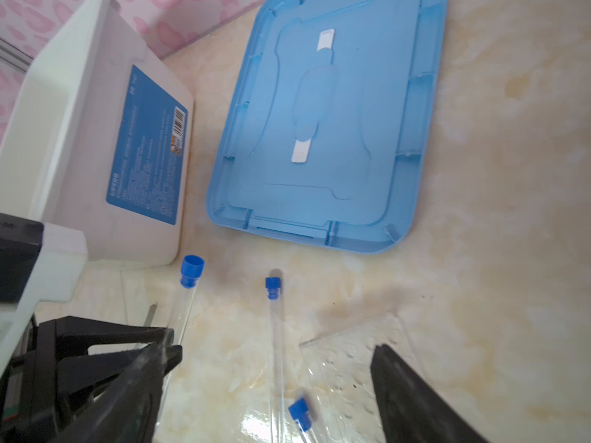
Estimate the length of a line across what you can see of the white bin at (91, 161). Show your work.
Actual span ≈ 28.0 cm
Edge pixels: (19, 95), (188, 154)
Span in the image = √((188 − 19)² + (154 − 95)²) = 179 px
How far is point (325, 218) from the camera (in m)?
0.26
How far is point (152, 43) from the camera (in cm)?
57.3
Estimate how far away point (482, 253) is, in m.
0.19
